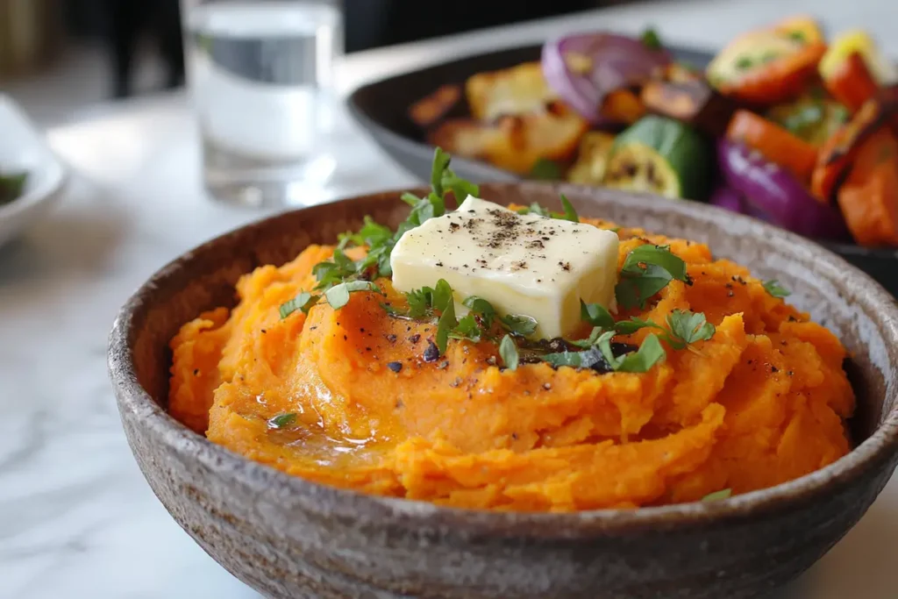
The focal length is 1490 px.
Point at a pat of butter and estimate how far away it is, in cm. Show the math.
Pixel: (512, 262)
Endpoints: (394, 248), (616, 278)
Size in pixels = √((616 − 394)² + (278 − 248)²) = 224 px
Physical size ≈ 4.6 cm
Distance = focal length × physical size ÷ size in pixels = 1490 × 4.6 ÷ 224 = 30.6 cm
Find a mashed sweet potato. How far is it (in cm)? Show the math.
Pixel: (514, 413)
Endpoints: (174, 386), (853, 408)
Size in pixels = √((853 − 174)² + (408 − 386)²) = 679 px
Physical size ≈ 13.4 cm
Distance = focal length × physical size ÷ size in pixels = 1490 × 13.4 ÷ 679 = 29.4 cm
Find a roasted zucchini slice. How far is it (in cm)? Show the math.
Pixel: (660, 160)
Endpoints: (610, 153), (710, 166)
Size in pixels = √((710 − 610)² + (166 − 153)²) = 101 px
Physical size ≈ 3.3 cm
Distance = focal length × physical size ÷ size in pixels = 1490 × 3.3 ÷ 101 = 48.7 cm
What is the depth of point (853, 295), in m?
0.33
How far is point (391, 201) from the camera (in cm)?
38.3
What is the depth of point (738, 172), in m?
0.47
